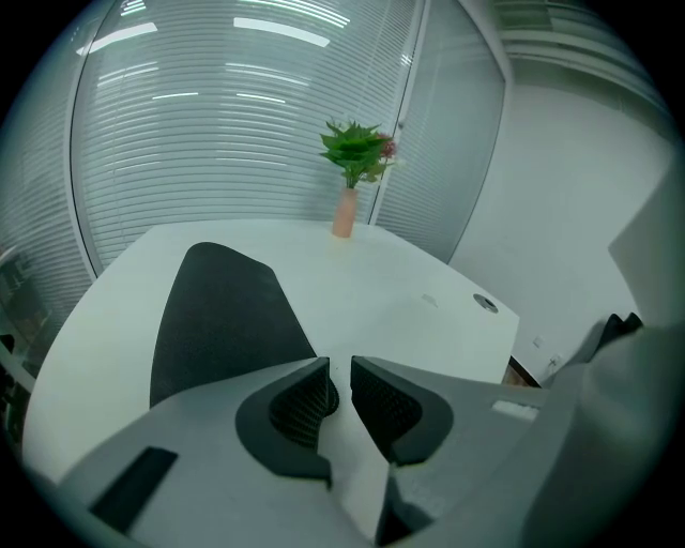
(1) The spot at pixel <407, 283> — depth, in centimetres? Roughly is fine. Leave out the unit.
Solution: 30
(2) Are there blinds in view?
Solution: Yes, there are horizontal blinds behind the glass.
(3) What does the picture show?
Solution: A gripper reaches toward a white table with a dark, flat item on it and a vase of greenery at the far side, in front of glass panels with blinds.
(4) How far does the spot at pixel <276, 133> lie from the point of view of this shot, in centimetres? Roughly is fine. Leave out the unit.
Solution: 36
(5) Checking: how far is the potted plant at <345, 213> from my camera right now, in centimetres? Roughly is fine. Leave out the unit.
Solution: 42
